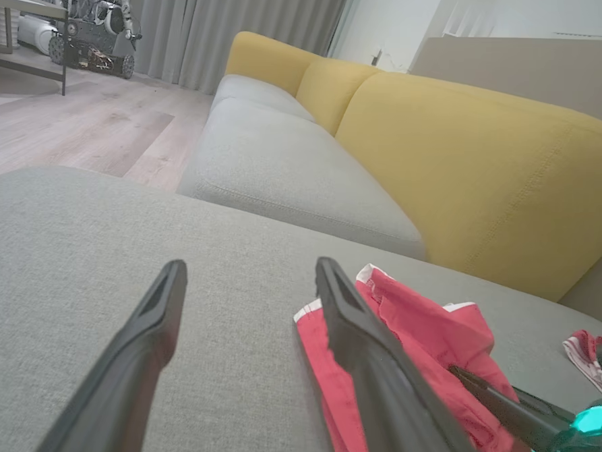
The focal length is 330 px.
What's the range from the camera to the garment at <424, 334>?
Roughly 0.299 meters.
Depth estimate for point <330, 272>, please.
Approximately 0.097 meters.
Tell me the distance from the viewpoint to point <74, 154>.
I'd say 1.220 meters.
How far does point <389, 113> lie from the point of view of this shot?
That's 1.242 meters.
What's the range from the camera to point <272, 86>?
Maybe 2.504 meters.
What distance separates point <444, 102> from the camera?
Estimated at 0.995 meters.
Estimate the true distance between the garment at <424, 334> and point <444, 102>.
Looks like 0.872 meters.
